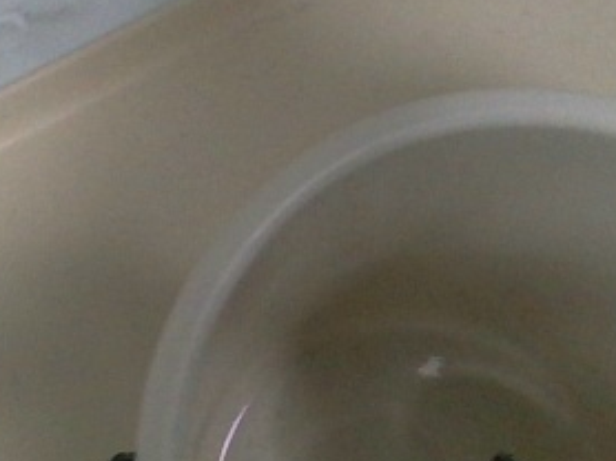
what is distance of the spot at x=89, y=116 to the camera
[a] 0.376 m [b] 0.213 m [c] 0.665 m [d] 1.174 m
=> [b]
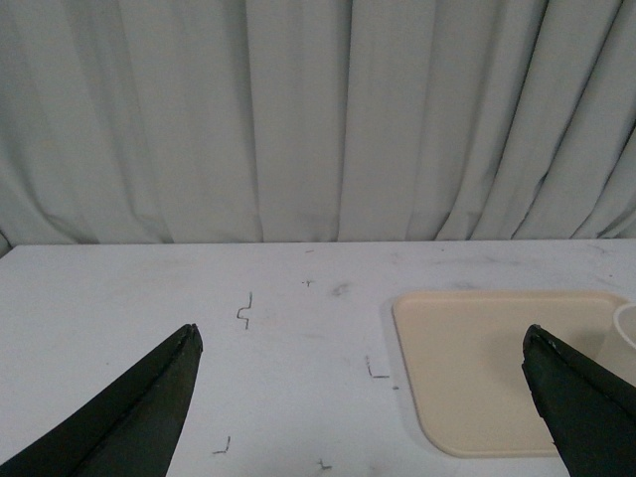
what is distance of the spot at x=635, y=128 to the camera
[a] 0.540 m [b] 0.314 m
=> [a]
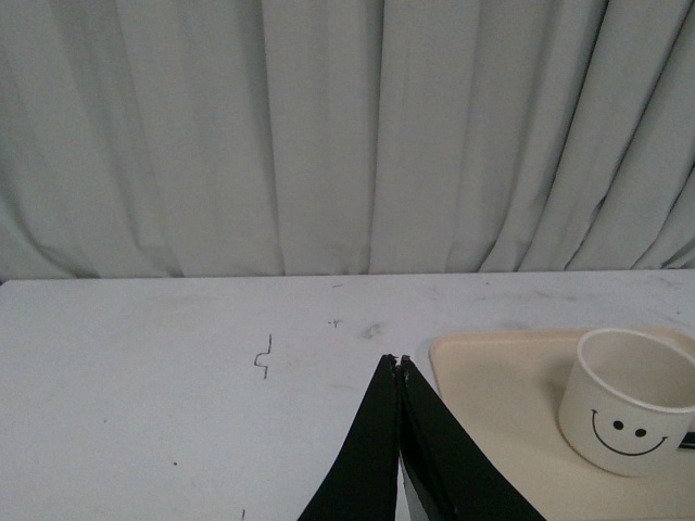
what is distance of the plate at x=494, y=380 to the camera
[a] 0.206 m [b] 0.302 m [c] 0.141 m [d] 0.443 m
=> [d]
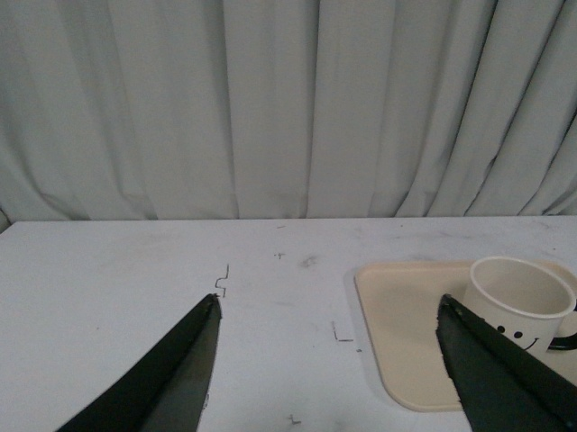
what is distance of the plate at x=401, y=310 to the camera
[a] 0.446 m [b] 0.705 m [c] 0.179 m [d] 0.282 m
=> [a]
